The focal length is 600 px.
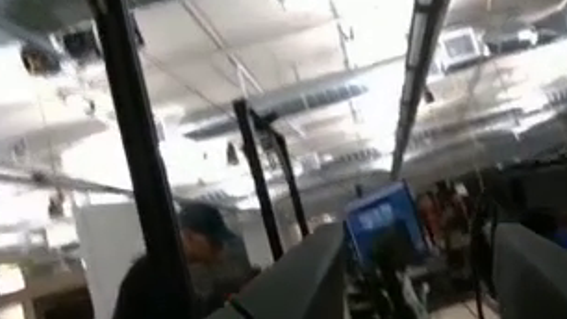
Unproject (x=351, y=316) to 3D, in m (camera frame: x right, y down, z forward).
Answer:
(0.330, 0.743, 2.861)

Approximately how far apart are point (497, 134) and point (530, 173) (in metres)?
5.121

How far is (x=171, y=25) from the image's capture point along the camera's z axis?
4.120m

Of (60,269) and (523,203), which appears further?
(60,269)

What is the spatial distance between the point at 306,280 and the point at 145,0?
3140 mm

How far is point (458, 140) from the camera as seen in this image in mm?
5373

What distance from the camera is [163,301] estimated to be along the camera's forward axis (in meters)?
0.749

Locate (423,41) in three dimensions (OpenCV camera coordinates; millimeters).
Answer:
(867, -727, 3613)

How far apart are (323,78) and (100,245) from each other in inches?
101.19

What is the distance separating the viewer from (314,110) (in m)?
5.455

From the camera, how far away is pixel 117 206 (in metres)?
5.935

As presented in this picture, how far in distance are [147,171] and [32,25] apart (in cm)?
248.6

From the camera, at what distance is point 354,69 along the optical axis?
5.221 m

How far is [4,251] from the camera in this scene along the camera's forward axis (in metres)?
5.737

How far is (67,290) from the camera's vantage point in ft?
18.769

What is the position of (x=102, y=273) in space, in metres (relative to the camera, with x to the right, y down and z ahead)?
(-1.610, 1.032, 5.780)

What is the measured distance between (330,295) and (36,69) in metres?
4.143

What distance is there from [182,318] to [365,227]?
2789 mm

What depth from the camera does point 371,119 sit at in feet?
17.878
